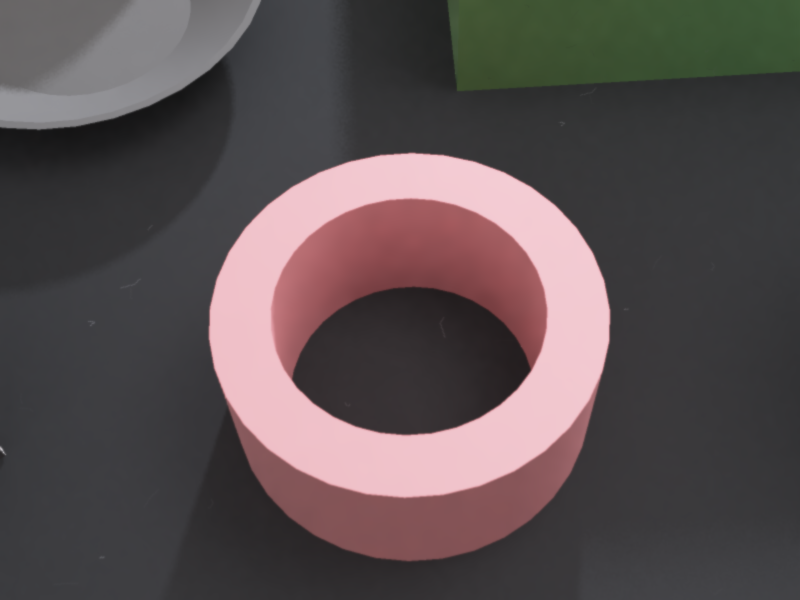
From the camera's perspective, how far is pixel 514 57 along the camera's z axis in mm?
397

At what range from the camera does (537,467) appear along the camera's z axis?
289mm

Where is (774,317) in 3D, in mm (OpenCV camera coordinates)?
(120, 6, 356)

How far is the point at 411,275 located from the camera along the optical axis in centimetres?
36.0

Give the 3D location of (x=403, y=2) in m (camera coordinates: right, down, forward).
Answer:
(0.001, -0.117, 0.436)

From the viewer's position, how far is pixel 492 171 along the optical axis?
0.33m

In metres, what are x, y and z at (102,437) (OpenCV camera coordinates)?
(-0.091, 0.042, 0.340)

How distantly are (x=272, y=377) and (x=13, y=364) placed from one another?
0.11 meters

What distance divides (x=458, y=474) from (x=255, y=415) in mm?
55

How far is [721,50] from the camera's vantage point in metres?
0.40

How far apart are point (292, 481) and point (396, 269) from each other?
0.295 feet

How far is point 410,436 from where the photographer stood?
0.28m

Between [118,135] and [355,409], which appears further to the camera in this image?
[118,135]

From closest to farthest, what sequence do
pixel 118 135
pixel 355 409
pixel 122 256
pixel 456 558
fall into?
pixel 456 558
pixel 355 409
pixel 122 256
pixel 118 135

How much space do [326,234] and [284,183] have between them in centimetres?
7.0

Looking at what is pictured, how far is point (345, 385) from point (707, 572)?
12.0 centimetres

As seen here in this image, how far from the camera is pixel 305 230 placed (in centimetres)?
32.0

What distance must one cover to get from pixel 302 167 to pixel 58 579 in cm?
16.1

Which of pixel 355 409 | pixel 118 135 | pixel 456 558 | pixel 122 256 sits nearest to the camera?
pixel 456 558

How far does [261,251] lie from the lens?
1.039 feet

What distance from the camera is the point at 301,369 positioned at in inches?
13.81

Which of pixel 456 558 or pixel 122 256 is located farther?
pixel 122 256

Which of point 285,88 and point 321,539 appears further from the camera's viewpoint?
point 285,88
